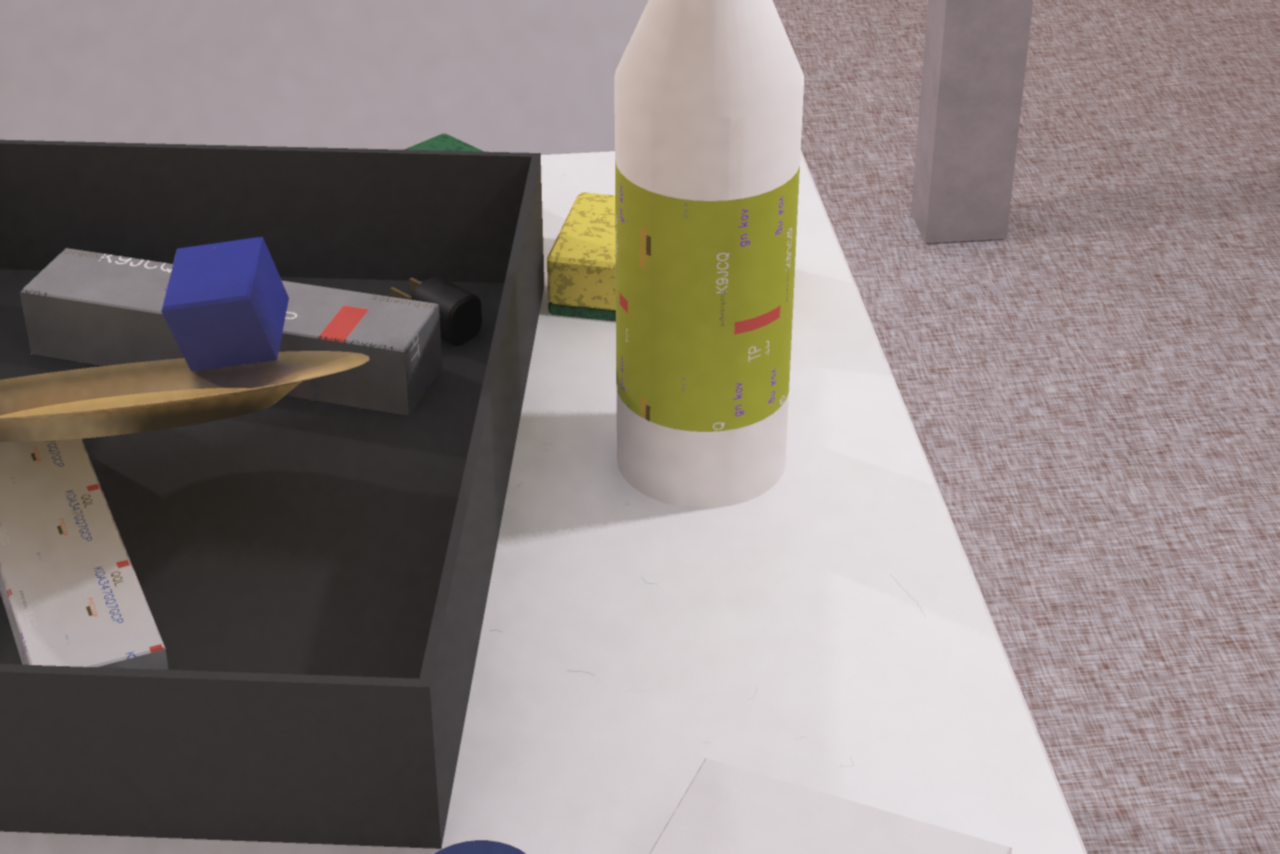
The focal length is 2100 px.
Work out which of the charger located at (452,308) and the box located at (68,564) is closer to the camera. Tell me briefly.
The nearer one is the box.
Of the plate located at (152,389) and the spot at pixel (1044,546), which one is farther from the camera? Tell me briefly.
The spot at pixel (1044,546) is the farther one.
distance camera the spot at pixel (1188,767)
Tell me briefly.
It's 70.8 inches away.
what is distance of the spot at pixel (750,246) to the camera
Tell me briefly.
I'd say 33.2 inches.
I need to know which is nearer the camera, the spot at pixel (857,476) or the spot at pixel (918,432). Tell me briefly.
The spot at pixel (857,476) sits closer.
